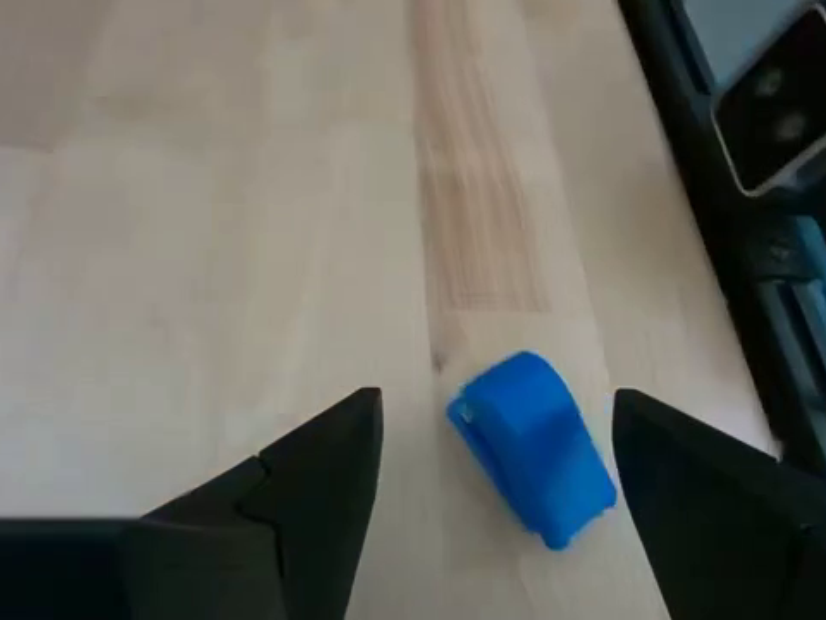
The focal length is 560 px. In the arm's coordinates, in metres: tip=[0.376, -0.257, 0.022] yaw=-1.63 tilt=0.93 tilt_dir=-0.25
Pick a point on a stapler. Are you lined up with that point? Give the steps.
Stapler: pixel (530, 452)
Going straight down, the gripper lands at: (461, 453)
Error right in the picture ≈ 0.011 m
Error up in the picture ≈ -0.003 m
Picture right, in the arm's axes = (cos(yaw), sin(yaw)) = (cos(-1.63), sin(-1.63)) = (-0.059, -0.998)
Picture up, in the arm's axes = (-sin(yaw), cos(yaw)) = (0.998, -0.059)
Move = error right × picture right + error up × picture up = 0.011 × (-0.059, -0.998) + (-0.003) × (0.998, -0.059) = (-0.004, -0.011) m
Goal = tip + move = (0.376, -0.257) + (-0.004, -0.011) = (0.372, -0.268) m
Length of the move = √((-0.004)² + (-0.011)²) = 0.012 m
Lined up (within 0.02 m)? 0.012 < 0.02, so yes
